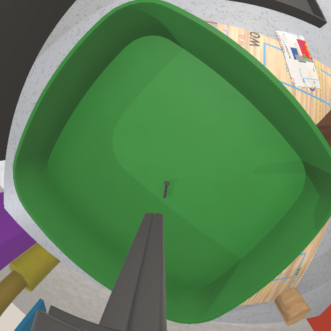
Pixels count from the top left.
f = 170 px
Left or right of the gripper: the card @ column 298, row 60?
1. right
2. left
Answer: 1
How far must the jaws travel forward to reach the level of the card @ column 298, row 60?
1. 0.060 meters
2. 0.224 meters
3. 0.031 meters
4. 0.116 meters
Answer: 4
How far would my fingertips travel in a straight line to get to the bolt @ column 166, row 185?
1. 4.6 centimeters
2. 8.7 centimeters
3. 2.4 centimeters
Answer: 1
